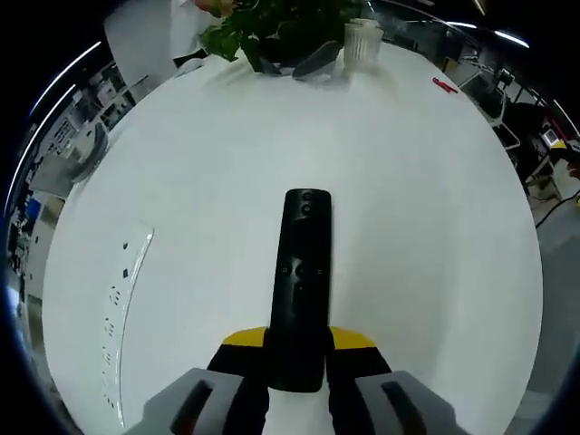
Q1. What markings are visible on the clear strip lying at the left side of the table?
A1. The clear strip bears small dark marks spaced along its length.

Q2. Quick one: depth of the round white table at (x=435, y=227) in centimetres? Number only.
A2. 15.3

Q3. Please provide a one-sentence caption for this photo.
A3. A gripper with yellow-marked fingers is positioned at a slim black object on a white table, with green foliage at the far edge.

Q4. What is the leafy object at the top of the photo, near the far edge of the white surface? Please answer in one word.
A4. Plant

